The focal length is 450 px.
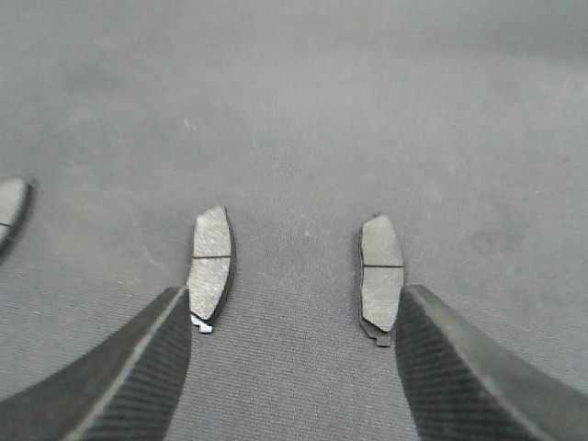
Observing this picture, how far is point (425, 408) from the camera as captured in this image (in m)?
0.097

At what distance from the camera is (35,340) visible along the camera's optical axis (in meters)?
0.371

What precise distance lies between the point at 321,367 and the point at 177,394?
0.261 m

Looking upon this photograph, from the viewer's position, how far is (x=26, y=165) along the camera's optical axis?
1.502 feet

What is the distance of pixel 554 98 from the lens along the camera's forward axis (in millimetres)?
474

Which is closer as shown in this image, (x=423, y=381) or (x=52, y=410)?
(x=52, y=410)

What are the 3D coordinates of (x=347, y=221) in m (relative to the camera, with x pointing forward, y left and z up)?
(0.411, -0.049, -0.015)

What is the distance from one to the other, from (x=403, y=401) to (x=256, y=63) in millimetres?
376

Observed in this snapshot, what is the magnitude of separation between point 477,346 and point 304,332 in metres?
0.289

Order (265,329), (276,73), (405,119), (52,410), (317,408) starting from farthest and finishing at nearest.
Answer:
(276,73)
(405,119)
(265,329)
(317,408)
(52,410)

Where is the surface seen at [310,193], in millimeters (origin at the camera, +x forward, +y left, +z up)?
(428, -16, 12)

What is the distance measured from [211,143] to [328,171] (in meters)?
0.123

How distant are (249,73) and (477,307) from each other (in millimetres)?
337

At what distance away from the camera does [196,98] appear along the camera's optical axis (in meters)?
0.494

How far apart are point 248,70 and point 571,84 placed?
0.348 meters

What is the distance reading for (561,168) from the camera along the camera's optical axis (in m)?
0.431

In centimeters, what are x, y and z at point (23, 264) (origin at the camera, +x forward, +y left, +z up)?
(40.5, 23.9, -5.2)

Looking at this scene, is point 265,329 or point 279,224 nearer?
point 265,329

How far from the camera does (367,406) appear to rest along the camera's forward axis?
0.336 meters

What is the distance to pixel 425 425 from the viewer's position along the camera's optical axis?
97 millimetres

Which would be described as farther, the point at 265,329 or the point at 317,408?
the point at 265,329

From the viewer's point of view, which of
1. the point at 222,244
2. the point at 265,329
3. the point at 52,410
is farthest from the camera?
the point at 222,244

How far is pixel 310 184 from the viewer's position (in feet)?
1.422
